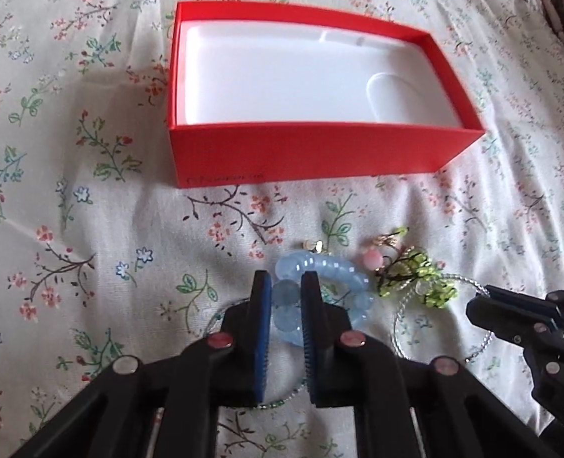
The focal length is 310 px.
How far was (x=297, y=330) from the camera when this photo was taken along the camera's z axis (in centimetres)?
15.5

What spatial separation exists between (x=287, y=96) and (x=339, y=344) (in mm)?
122

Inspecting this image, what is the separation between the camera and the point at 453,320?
0.176 meters

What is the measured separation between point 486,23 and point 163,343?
531mm

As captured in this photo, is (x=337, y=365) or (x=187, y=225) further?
(x=187, y=225)

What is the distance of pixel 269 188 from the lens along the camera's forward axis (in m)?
0.173

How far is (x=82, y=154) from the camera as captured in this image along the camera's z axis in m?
0.145

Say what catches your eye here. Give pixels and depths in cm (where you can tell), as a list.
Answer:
- red box (321, 149): 14.6 cm
- blue bead bracelet (336, 273)

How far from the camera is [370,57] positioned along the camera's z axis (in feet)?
0.572

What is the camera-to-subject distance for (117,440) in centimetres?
4.6

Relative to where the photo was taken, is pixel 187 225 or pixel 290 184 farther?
pixel 290 184

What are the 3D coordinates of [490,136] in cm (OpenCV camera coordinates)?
(19.6, -8.2, 23.0)

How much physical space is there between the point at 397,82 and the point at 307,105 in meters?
0.076

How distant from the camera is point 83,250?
0.136m

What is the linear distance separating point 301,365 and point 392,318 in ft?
0.206

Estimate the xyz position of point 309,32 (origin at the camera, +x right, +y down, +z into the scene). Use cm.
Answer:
(1.7, -12.2, 16.3)

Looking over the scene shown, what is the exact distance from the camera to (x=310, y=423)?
14.3 centimetres

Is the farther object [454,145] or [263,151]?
[454,145]
